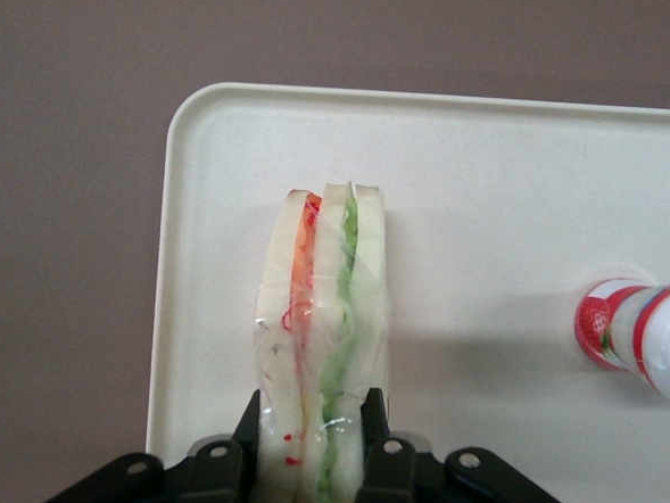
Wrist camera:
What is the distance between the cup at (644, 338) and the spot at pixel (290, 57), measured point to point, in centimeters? About 22.4 cm apart.
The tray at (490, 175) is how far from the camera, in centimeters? 24.3 cm, roughly.
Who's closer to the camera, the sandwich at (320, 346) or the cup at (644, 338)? Should be the sandwich.
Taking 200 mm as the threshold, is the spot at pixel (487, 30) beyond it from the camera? yep
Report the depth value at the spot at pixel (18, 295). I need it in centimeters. 26.0 cm or so.
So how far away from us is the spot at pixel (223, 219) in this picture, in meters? It's roughly 0.250 m from the lens.
